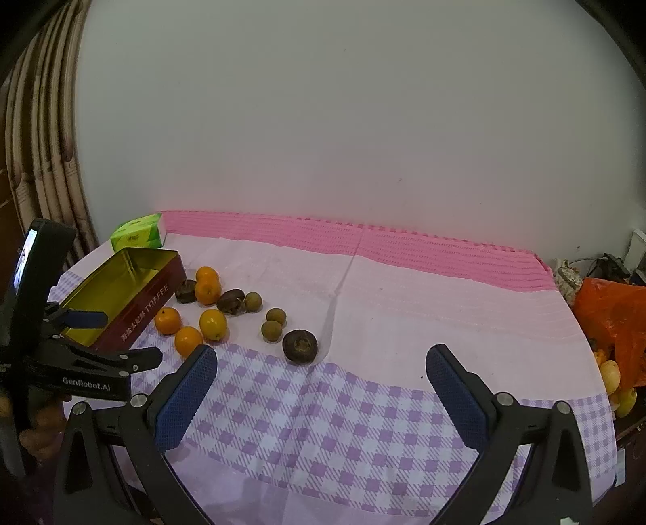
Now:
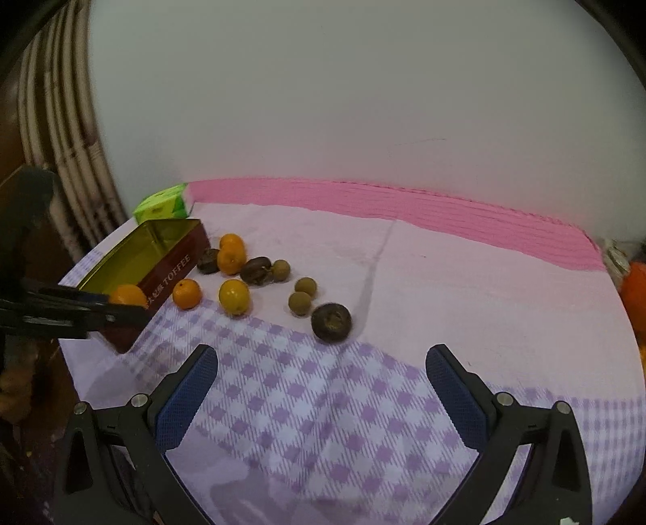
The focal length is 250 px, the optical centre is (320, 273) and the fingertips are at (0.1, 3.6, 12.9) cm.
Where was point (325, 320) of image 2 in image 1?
[295, 345]
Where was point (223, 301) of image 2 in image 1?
[203, 329]
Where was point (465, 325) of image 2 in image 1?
[419, 346]
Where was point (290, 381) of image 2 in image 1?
[268, 397]
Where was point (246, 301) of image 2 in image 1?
[224, 328]
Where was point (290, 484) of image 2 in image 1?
[276, 483]
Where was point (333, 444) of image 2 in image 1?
[310, 445]
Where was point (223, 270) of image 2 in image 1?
[200, 300]
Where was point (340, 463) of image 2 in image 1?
[317, 461]
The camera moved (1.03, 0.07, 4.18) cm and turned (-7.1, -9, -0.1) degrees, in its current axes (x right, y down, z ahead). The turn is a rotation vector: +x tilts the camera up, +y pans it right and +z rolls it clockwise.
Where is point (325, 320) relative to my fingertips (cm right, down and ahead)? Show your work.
Same point in image 1: (295, 345)
Lens distortion: small
With the camera's turn undone = (295, 345) rotated by (7.1, 9, 0.1) degrees = (334, 312)
Shift in x = 334 - 325 = 9 px, too small to triangulate
Depth ≈ 23.1 cm
Right of the camera ≈ 0.4 cm
Down from the camera ≈ 4.5 cm
From the fingertips = (right, down, depth) - fingertips = (0.4, 4.5, 23.1) - (0.1, 3.6, 12.9) = (0.3, 0.9, 10.2) cm
Between the fingers? no
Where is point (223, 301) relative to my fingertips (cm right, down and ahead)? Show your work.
Same point in image 1: (203, 329)
Lens distortion: too large to triangulate
Depth ≈ 25.8 cm
Right of the camera ≈ -10.6 cm
Down from the camera ≈ 3.1 cm
From the fingertips = (right, down, depth) - fingertips = (-10.6, 3.1, 25.8) - (0.1, 3.6, 12.9) = (-10.7, -0.5, 12.9) cm
Between the fingers? no
